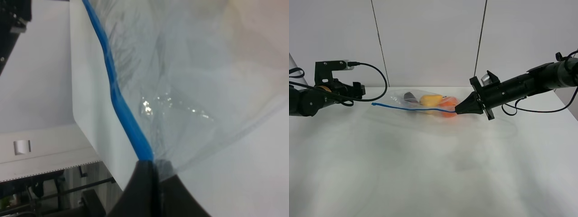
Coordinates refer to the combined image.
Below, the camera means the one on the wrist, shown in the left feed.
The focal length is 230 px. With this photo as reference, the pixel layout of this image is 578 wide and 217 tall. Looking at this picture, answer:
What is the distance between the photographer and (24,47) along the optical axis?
563 millimetres

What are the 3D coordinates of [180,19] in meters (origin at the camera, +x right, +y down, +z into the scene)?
(0.040, -0.090, 0.251)

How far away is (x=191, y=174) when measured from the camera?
25.5 cm

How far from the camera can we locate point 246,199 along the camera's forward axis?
19.5 centimetres

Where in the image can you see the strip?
(118, 93)

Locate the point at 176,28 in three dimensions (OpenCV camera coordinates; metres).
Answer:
(0.037, -0.083, 0.261)

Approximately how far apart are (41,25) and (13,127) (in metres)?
0.28

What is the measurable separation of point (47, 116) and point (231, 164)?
559 millimetres

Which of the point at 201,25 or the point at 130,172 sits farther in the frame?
the point at 130,172

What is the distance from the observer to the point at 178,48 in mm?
263

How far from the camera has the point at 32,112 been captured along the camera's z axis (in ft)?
2.02

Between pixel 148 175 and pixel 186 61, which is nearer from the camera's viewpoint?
pixel 148 175

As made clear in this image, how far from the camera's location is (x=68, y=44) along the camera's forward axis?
2.006ft

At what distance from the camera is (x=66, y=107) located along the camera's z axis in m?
0.66

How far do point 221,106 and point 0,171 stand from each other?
650mm

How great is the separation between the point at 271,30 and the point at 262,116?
64mm

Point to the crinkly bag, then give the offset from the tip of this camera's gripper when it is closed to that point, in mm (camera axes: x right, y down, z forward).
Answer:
(195,68), offset (49, -74, 127)

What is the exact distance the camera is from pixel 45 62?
59.6 cm

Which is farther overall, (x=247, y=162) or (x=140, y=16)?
(x=140, y=16)
